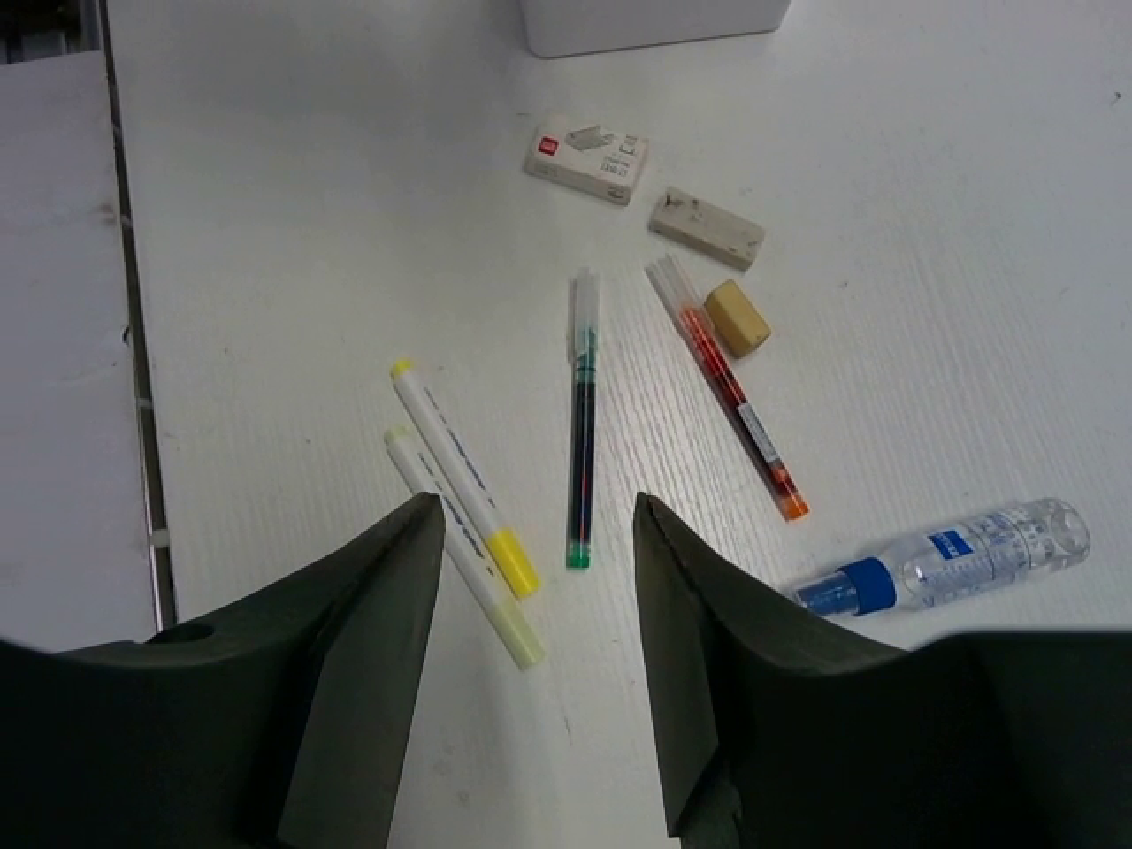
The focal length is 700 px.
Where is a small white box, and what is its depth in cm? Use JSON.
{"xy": [579, 154], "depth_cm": 34.2}
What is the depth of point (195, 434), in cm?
31.9
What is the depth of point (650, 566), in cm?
12.5
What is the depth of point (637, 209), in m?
0.354
